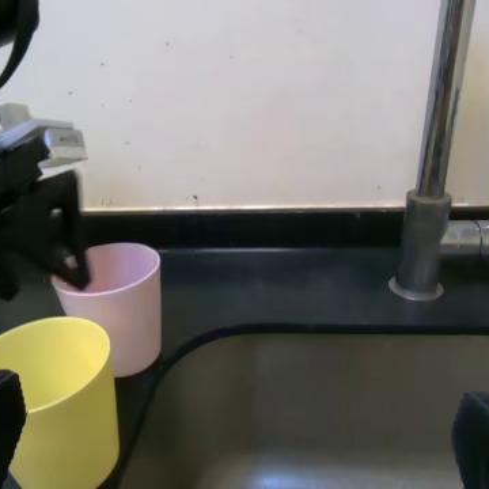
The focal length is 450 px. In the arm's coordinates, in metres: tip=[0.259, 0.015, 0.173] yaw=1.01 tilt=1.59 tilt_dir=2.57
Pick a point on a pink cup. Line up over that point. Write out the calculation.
Pink cup: at (121, 304)
Spot straight below the gripper: below the picture
Error right in the picture ≈ -0.092 m
Error up in the picture ≈ 0.183 m
Picture right, in the arm's axes = (cos(yaw), sin(yaw)) = (cos(1.01), sin(1.01)) = (0.532, 0.847)
Picture up, in the arm's axes = (-sin(yaw), cos(yaw)) = (-0.847, 0.532)
Move = error right × picture right + error up × picture up = -0.092 × (0.532, 0.847) + 0.183 × (-0.847, 0.532) = (-0.204, 0.019) m
Goal = tip + move = (0.259, 0.015) + (-0.204, 0.019) = (0.055, 0.034) m
Length of the move = √((-0.204)² + 0.019²) = 0.205 m
Lined up already (within 0.02 m)? 0.205 ≥ 0.02, so no
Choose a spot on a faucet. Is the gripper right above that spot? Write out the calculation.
Faucet: at (433, 162)
Spot straight below the gripper: below the picture
Error right in the picture ≈ 0.162 m
Error up in the picture ≈ 0.310 m
Picture right, in the arm's axes = (cos(yaw), sin(yaw)) = (cos(1.01), sin(1.01)) = (0.532, 0.847)
Picture up, in the arm's axes = (-sin(yaw), cos(yaw)) = (-0.847, 0.532)
Move = error right × picture right + error up × picture up = 0.162 × (0.532, 0.847) + 0.310 × (-0.847, 0.532) = (-0.176, 0.302) m
Goal = tip + move = (0.259, 0.015) + (-0.176, 0.302) = (0.083, 0.317) m
Length of the move = √((-0.176)² + 0.302²) = 0.350 m
Lined up (within 0.02 m)? 0.350 ≥ 0.02, so no
